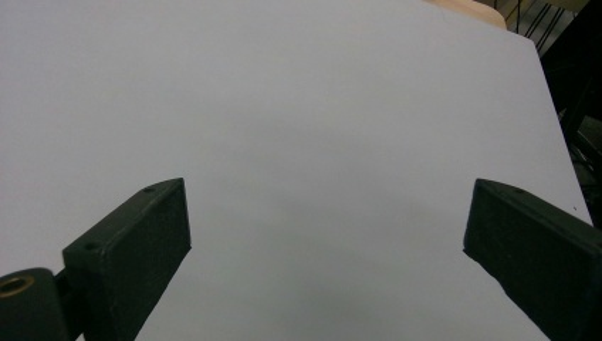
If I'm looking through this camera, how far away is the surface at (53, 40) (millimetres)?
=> ~191 millimetres
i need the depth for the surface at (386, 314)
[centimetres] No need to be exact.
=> ~14 centimetres
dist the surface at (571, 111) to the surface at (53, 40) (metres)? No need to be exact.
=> ~1.36 metres
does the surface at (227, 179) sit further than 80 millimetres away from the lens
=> Yes
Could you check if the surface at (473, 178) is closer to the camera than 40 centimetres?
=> Yes
